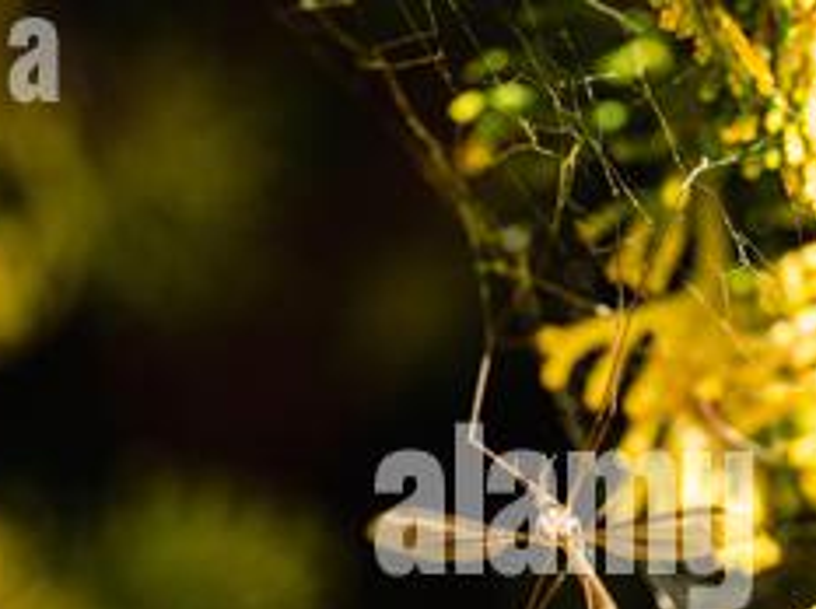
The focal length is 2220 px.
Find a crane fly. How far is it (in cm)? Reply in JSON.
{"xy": [555, 537], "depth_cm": 24.0}
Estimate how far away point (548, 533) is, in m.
0.240
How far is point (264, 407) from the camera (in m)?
0.276
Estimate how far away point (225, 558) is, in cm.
25.9
